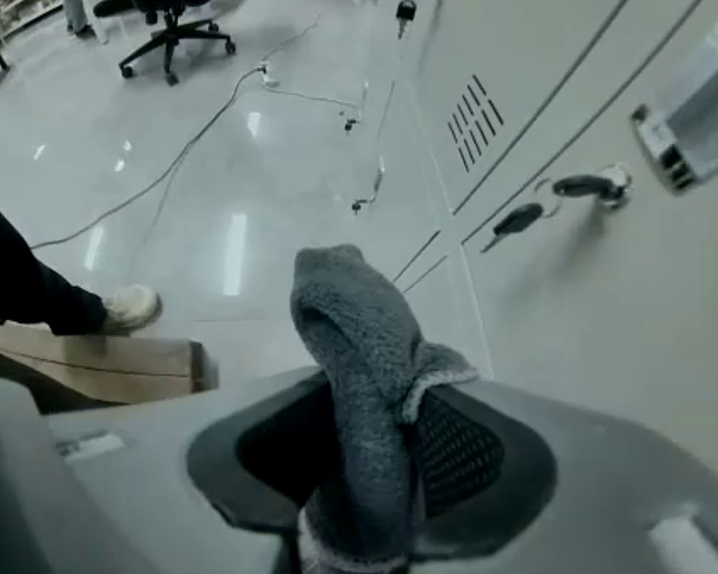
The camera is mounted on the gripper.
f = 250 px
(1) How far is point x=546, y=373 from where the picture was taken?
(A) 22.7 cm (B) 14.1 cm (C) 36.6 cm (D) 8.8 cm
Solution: B
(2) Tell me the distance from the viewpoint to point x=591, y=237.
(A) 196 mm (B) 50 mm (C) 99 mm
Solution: C
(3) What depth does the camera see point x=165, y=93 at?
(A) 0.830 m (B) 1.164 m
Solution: A
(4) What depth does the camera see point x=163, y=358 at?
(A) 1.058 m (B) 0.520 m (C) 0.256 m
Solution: B
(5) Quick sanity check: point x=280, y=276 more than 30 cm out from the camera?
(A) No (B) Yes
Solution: B
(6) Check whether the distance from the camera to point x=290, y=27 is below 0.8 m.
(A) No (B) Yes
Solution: A
